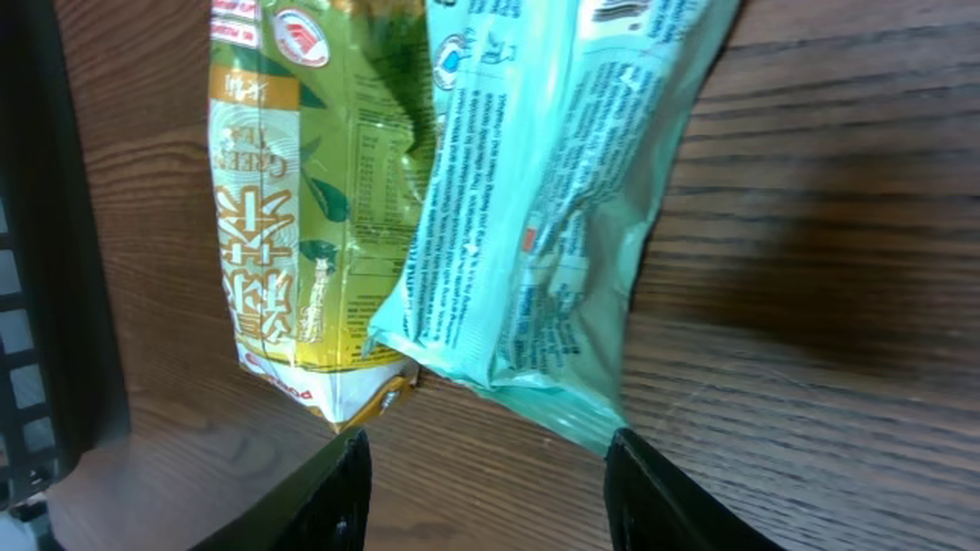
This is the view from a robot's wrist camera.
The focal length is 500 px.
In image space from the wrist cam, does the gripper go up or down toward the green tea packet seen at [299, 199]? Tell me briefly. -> Up, in the image.
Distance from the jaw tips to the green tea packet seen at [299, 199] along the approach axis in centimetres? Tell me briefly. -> Roughly 6.5 centimeters ahead of the tips.
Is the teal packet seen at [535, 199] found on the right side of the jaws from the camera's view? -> Yes.
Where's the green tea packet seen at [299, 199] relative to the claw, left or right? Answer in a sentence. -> The answer is left.
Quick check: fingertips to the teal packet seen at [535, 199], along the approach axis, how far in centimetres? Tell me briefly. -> Close to 3.0 centimeters.
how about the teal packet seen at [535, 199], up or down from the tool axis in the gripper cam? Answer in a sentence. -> That's a move up.
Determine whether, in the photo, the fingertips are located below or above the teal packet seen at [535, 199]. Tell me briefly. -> The fingertips appear below the teal packet seen at [535, 199] in the photo.
